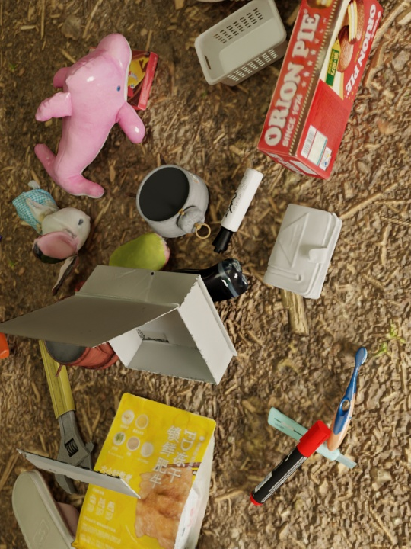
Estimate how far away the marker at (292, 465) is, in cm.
88.4
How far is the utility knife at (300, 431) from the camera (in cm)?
88.6
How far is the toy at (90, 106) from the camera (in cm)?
106.4
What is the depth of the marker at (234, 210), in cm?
97.4
